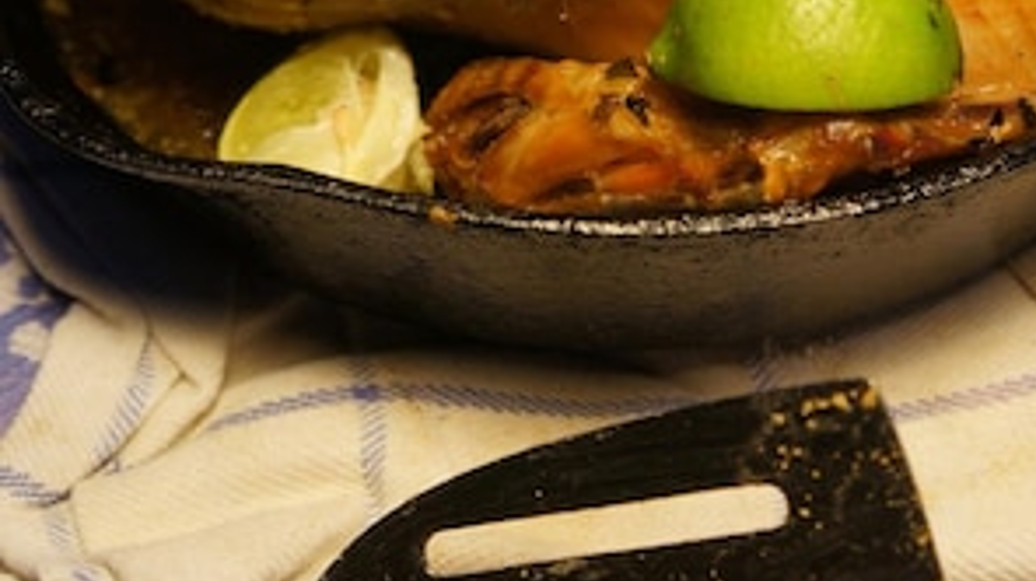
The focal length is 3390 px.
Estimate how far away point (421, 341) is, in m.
0.61
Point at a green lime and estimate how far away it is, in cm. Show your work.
Pixel: (810, 22)
Endpoints: (670, 15), (957, 29)
Size in pixels = √((957 - 670)² + (29 - 15)²) = 287 px
True size ≈ 4.6 cm
Depth = focal length · true size / size in pixels = 3390 · 4.6 / 287 = 54.3 cm
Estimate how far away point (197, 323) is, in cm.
61.3
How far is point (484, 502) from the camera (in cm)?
53.9
